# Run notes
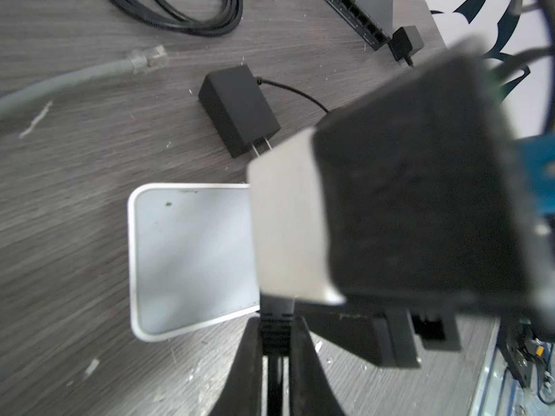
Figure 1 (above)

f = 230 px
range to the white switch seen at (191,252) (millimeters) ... 121
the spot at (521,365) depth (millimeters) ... 321
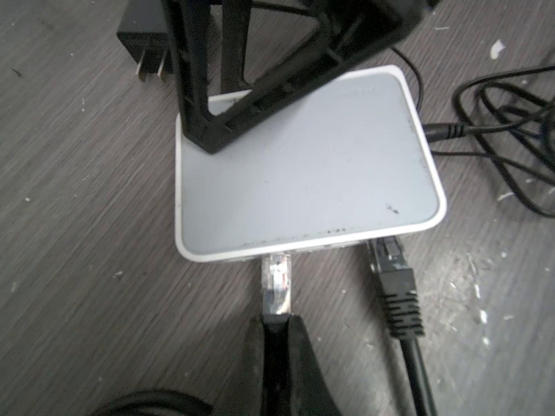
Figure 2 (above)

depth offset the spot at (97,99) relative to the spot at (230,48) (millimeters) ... 34
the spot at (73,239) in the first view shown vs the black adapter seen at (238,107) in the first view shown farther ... black adapter seen at (238,107) in the first view shown
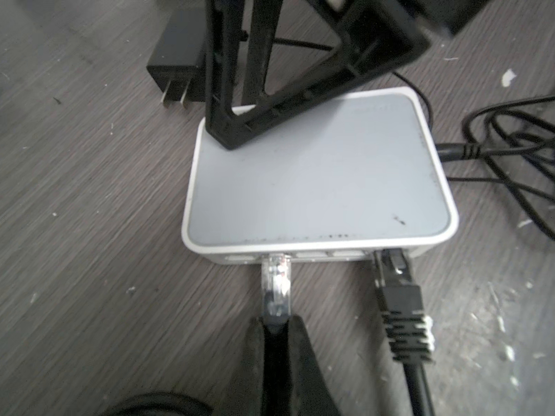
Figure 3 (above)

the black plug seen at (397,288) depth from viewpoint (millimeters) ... 88
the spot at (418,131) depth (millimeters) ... 101
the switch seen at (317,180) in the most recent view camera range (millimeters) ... 100
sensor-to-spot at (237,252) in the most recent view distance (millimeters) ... 93
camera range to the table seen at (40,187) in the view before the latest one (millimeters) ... 127
